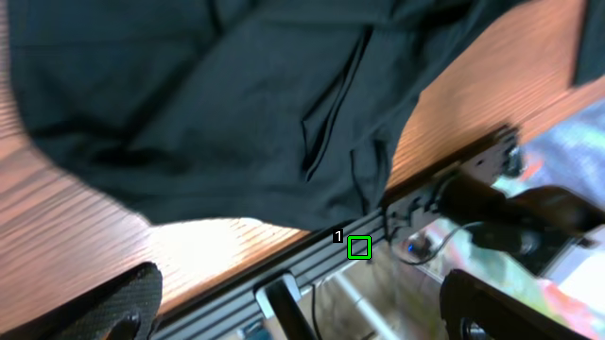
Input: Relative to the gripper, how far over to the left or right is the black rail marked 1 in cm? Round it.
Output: Right by 7 cm.
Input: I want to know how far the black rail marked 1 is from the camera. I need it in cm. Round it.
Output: About 38 cm.
